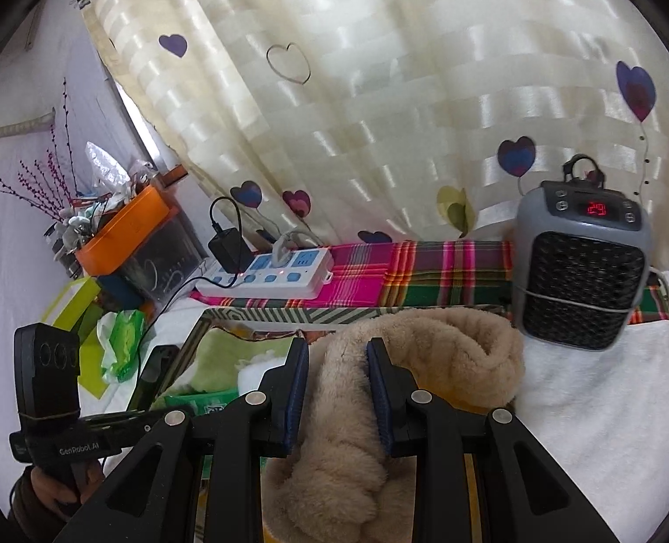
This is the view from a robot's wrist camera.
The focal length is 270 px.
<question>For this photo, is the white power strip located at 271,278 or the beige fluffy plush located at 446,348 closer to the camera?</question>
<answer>The beige fluffy plush</answer>
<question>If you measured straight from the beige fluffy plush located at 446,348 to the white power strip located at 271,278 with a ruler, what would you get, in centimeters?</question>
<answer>~28.0 centimeters</answer>
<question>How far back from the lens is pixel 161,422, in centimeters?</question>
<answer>~6.1 centimeters</answer>
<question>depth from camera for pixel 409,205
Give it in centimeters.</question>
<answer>~31.8 centimeters</answer>
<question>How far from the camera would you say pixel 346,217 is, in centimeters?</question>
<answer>~35.2 centimeters</answer>
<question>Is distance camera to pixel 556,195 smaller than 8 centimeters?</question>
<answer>No</answer>
